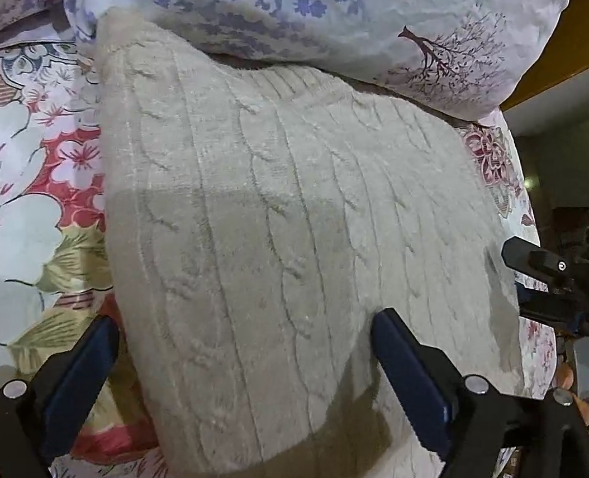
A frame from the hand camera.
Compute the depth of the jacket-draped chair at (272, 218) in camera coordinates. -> Can't see any jacket-draped chair.
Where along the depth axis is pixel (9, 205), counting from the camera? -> About 9.3cm.
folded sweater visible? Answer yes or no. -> Yes.
